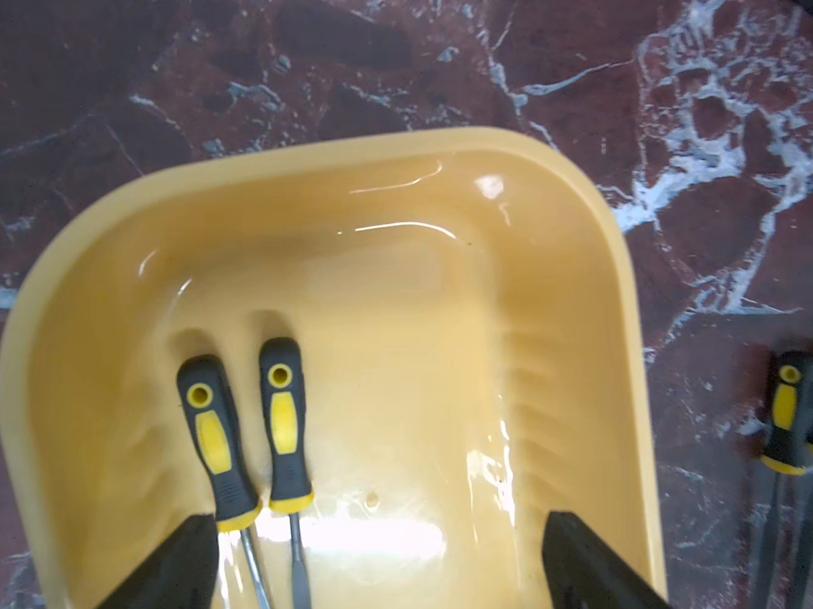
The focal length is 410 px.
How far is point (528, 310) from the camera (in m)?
0.164
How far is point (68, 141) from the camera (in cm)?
14.3
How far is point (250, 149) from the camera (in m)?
0.157
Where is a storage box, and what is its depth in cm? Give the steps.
Location: (366, 150)
Opposite edges: (3, 450), (646, 382)
Apparent size = sqrt((646 - 3)^2 + (450 - 382)^2) = 647 px
Actual size: about 16.5 cm
Distance from the camera = focal length * actual size / apparent size = 410 * 16.5 / 647 = 10.5 cm
